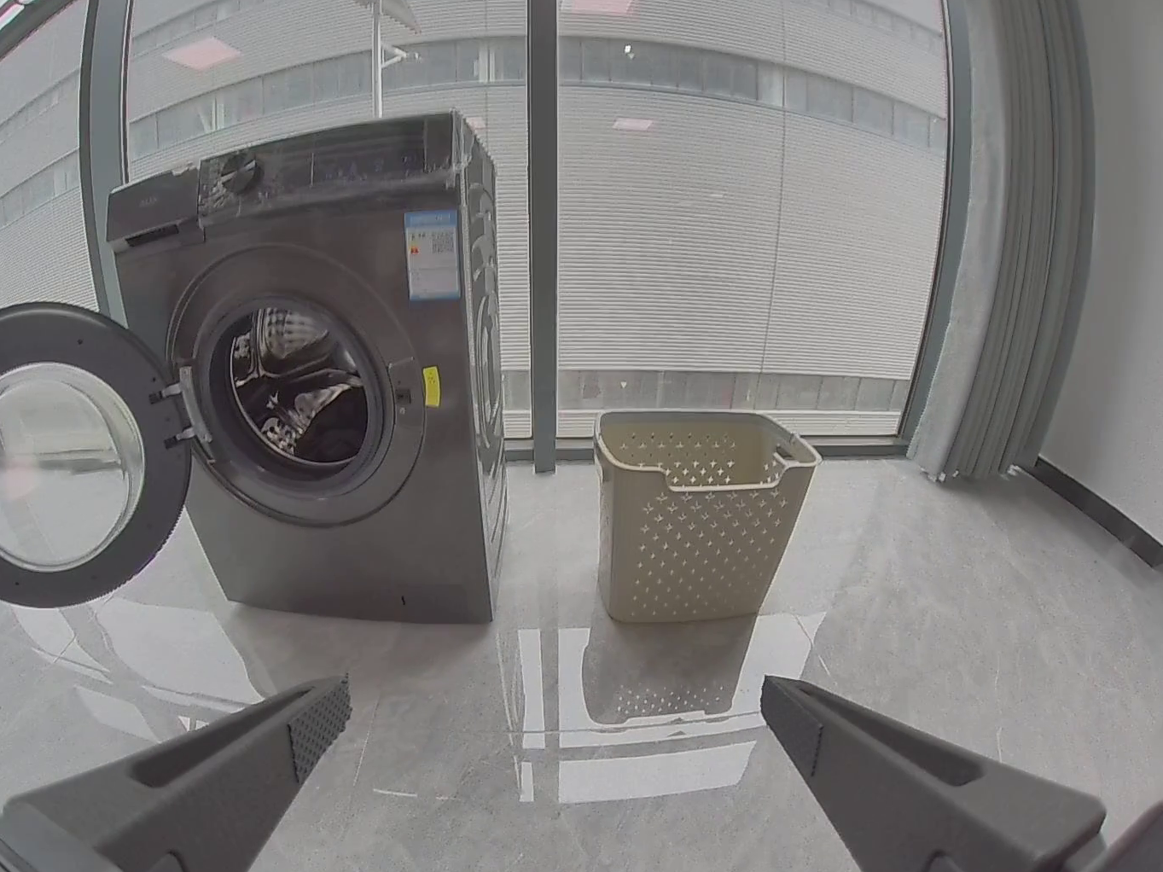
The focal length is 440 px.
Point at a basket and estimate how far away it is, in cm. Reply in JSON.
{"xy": [672, 529], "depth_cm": 70.9}
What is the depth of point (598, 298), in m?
1.245
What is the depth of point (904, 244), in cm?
117.2
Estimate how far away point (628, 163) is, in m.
1.063
